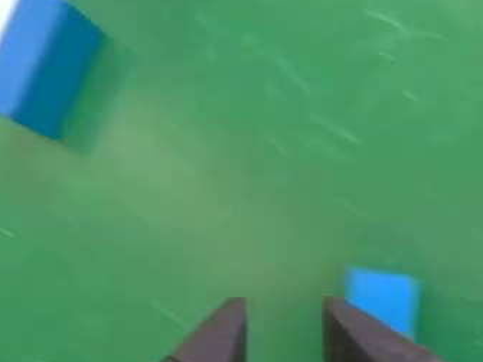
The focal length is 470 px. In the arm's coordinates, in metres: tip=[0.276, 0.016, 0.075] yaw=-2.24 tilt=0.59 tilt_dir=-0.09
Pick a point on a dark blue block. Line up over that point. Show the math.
Dark blue block: pixel (375, 299)
Spot straight below the gripper: (347, 312)
Gap right in the image ~ 0.011 m
Gap up in the image ~ 0.005 m
Image right, in the arm's axes = (cos(yaw), sin(yaw)) = (cos(-2.24), sin(-2.24)) = (-0.620, -0.784)
Image up, in the arm's axes = (-sin(yaw), cos(yaw)) = (0.784, -0.620)
Move = gap right * image right + gap up * image up = 0.011 * (-0.620, -0.784) + 0.005 * (0.784, -0.620) = (-0.003, -0.012) m
Target = tip + move = (0.276, 0.016) + (-0.003, -0.012) = (0.273, 0.004) m
Distance to move = sqrt((-0.003)**2 + (-0.012)**2) = 0.012 m
Lined up before moving (within 0.02 m)? 0.012 < 0.02, so yes
